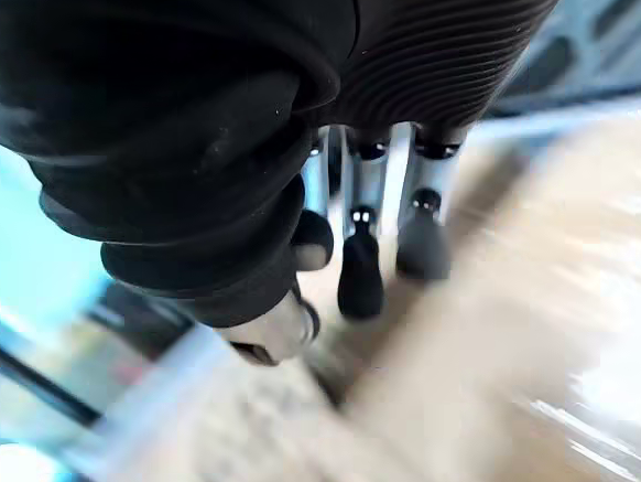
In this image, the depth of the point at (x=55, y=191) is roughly 5 centimeters.
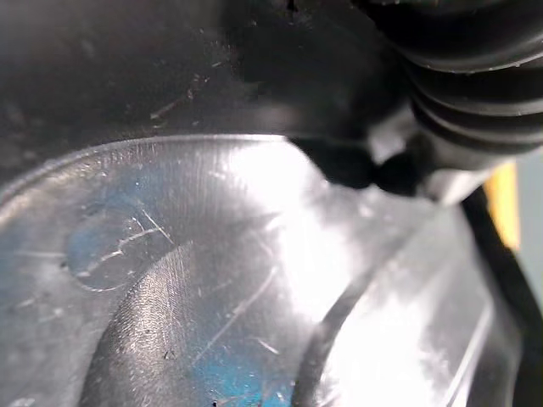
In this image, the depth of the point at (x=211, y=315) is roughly 7 centimeters.
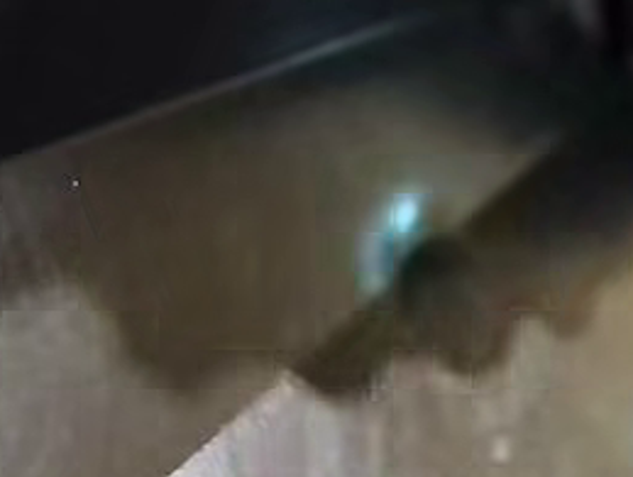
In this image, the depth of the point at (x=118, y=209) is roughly 7 centimeters.
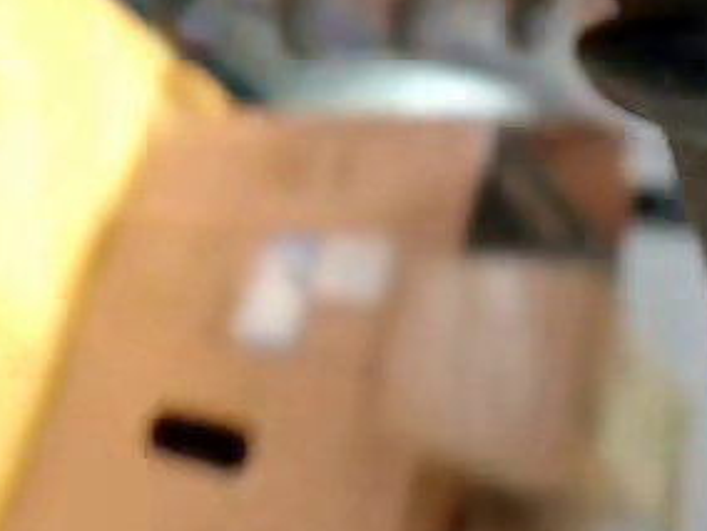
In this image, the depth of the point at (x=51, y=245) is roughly 47 centimeters.
